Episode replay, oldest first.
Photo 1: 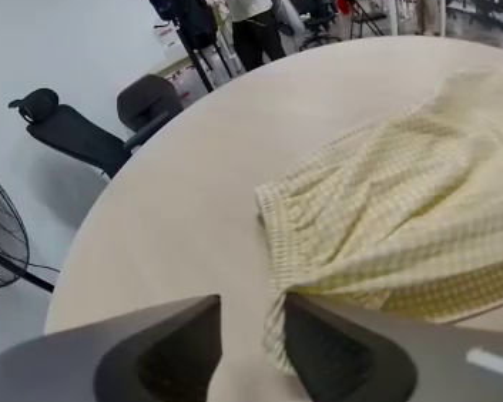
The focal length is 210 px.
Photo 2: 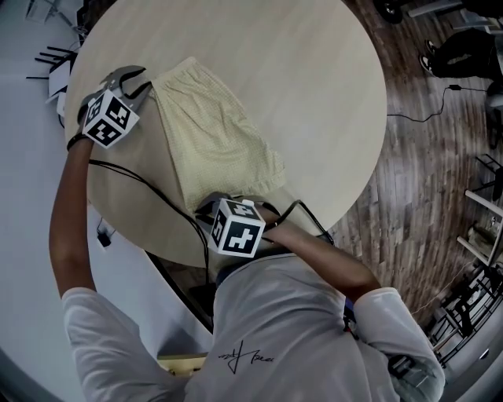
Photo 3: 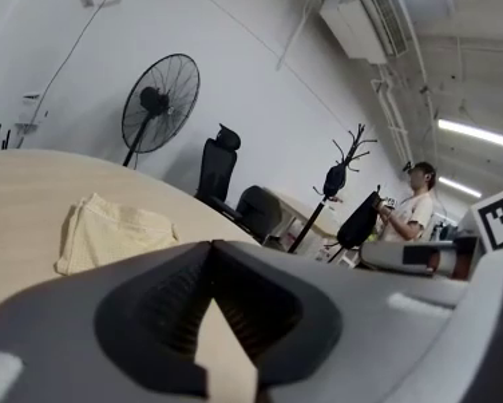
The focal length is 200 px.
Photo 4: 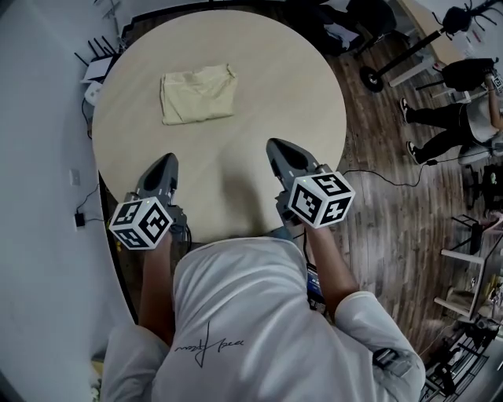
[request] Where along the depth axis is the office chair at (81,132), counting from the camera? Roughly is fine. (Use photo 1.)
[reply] 0.93 m.
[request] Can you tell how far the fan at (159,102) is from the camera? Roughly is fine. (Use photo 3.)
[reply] 1.15 m.
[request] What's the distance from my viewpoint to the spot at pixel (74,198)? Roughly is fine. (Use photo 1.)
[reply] 1.20 m.
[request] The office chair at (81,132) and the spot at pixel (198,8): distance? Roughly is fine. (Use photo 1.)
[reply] 1.03 m.
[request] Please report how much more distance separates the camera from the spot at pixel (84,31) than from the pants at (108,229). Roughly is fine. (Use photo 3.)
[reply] 0.44 m.
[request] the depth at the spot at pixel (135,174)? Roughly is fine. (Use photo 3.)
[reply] 0.72 m.
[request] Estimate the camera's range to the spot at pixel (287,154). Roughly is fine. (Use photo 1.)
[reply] 0.26 m.
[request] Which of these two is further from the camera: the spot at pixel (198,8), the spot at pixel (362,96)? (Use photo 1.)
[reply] The spot at pixel (198,8).
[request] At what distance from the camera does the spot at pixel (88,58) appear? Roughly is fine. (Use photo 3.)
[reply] 0.93 m.
